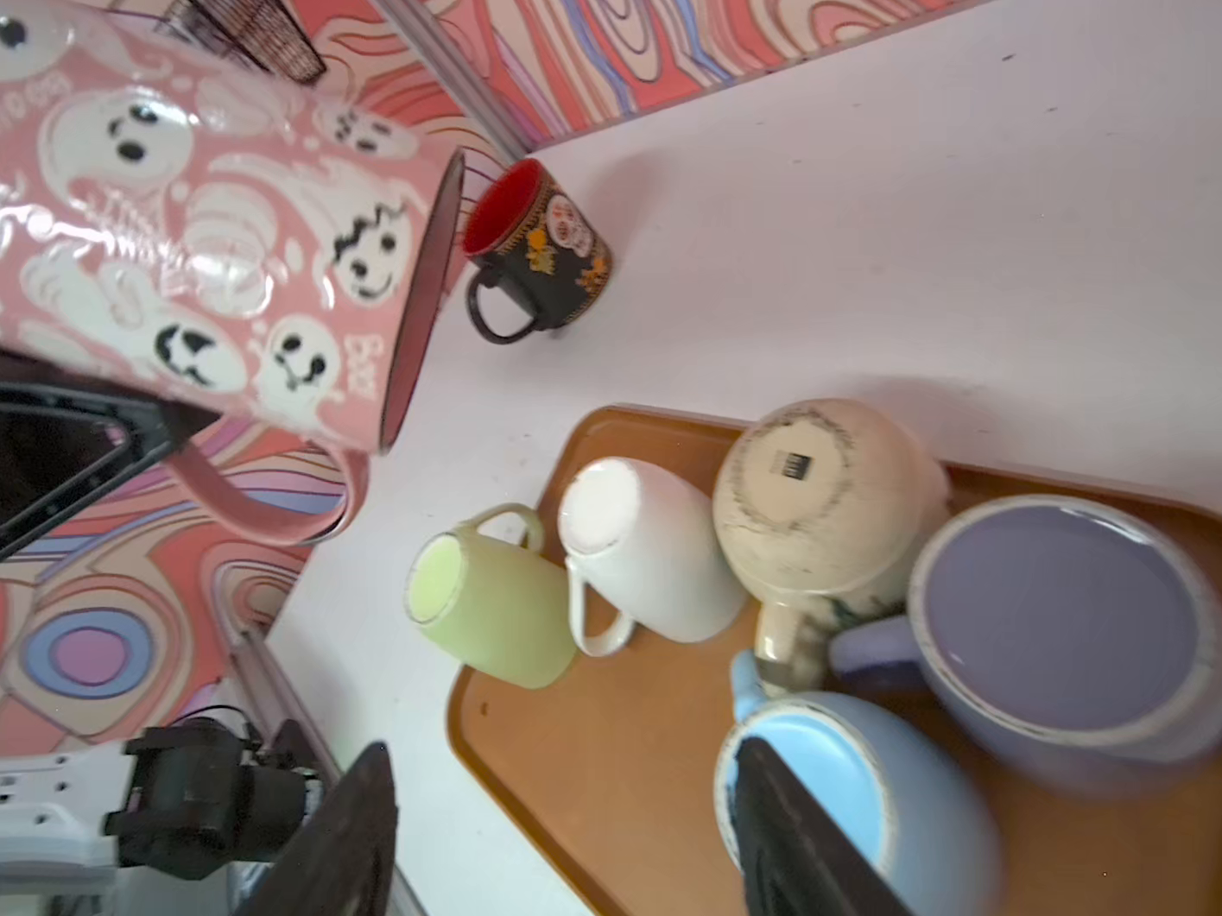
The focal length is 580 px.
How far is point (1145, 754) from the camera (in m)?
0.165
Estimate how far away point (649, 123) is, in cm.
66.7
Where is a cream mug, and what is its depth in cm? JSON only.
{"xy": [642, 552], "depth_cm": 29.4}
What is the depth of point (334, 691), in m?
0.571
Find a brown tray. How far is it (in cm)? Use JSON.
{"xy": [590, 756], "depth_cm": 36.2}
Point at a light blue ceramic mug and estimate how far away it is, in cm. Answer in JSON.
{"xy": [883, 781], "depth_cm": 18.7}
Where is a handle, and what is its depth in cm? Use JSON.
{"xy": [601, 645], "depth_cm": 36.5}
